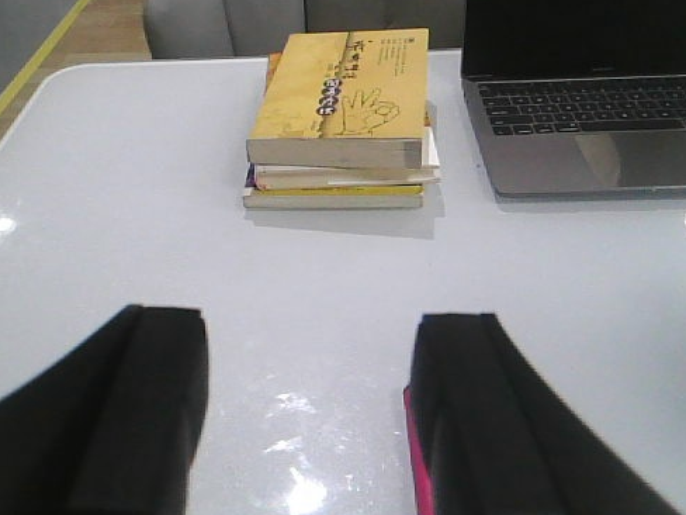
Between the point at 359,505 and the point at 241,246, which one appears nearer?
the point at 359,505

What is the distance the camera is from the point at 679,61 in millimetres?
729

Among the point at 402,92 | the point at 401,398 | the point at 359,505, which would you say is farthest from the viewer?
the point at 402,92

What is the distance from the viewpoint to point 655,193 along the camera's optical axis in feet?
1.919

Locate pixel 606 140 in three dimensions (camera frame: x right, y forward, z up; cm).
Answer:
(24.0, 63.7, 10.8)

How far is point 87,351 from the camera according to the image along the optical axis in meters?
0.092

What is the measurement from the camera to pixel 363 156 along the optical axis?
0.556 meters

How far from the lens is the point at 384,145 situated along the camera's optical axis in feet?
1.793

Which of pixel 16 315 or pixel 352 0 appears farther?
pixel 352 0

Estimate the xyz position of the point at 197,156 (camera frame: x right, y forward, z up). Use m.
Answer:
(-0.139, 0.650, 0.096)

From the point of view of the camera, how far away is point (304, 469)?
0.407 meters

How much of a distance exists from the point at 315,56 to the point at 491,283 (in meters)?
0.294

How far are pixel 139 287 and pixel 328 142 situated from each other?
185mm

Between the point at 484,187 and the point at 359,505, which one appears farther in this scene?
the point at 484,187

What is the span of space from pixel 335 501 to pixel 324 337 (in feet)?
0.385

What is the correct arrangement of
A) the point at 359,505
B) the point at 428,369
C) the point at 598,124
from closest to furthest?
1. the point at 428,369
2. the point at 359,505
3. the point at 598,124

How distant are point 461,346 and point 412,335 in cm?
38.0

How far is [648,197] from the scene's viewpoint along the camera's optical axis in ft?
1.919

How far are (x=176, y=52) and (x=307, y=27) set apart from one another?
0.779 ft

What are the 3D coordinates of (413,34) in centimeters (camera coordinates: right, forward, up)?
(7.2, 68.2, 22.4)

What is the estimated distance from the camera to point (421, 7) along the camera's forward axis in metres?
0.997

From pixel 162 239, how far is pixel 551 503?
0.516 m

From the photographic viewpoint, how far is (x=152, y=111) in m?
0.717
